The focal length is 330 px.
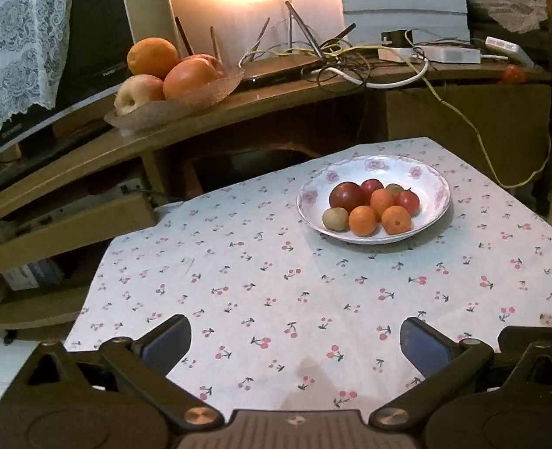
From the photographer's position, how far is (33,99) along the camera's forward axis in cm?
54.1

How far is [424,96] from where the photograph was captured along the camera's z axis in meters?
0.485

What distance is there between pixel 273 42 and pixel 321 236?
0.627 metres

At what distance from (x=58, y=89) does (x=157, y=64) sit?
31.4 cm

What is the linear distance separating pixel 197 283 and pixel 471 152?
540 mm

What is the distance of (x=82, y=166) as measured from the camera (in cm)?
42.9

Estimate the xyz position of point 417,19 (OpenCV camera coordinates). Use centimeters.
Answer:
(37.1, -56.1, 69.1)

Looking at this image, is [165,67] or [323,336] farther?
[165,67]

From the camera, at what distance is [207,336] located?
0.942 feet

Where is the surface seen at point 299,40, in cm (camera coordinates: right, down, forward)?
(5.5, -49.1, 76.6)

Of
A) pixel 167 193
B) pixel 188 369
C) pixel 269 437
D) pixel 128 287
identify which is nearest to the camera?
pixel 269 437

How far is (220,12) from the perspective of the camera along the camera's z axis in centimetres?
69.4

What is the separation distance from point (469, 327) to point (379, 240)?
0.117 metres

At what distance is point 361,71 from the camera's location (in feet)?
1.569

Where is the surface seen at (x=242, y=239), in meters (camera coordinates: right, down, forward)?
(-0.042, 0.018, 0.401)

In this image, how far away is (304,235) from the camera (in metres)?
0.378

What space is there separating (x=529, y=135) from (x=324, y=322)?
628 millimetres

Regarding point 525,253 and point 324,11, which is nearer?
point 525,253

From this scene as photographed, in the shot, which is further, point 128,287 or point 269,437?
point 128,287

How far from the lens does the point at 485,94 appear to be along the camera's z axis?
1.590 ft

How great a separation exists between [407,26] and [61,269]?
3.474 feet

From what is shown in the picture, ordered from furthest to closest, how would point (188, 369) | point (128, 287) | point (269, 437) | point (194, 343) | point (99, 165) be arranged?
point (99, 165)
point (128, 287)
point (194, 343)
point (188, 369)
point (269, 437)

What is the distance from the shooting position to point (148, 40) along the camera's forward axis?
43.2 centimetres
